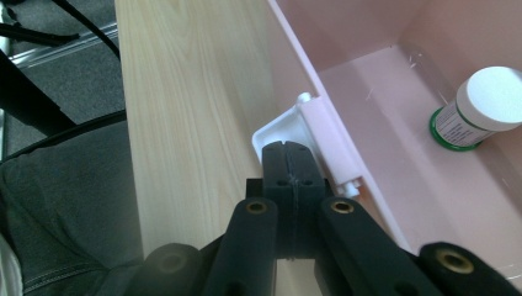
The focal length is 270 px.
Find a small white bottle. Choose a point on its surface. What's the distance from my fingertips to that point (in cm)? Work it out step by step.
Where the fingertips would meet: pixel (281, 163), depth ≈ 11.2 cm
Small white bottle: pixel (483, 114), depth ≈ 16.1 cm
Forward = object depth - fingertip depth = 16.1 - 11.2 = 4.9 cm
Right of the fingertips ≈ 12.6 cm
Down from the fingertips ≈ -2.7 cm
Total distance = sqrt(forward^2 + right^2 + down^2) = sqrt(4.9^2 + 12.6^2 + (-2.7)^2) = 13.8 cm
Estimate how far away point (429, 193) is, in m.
0.20
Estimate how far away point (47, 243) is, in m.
0.29
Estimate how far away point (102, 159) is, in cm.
32.1
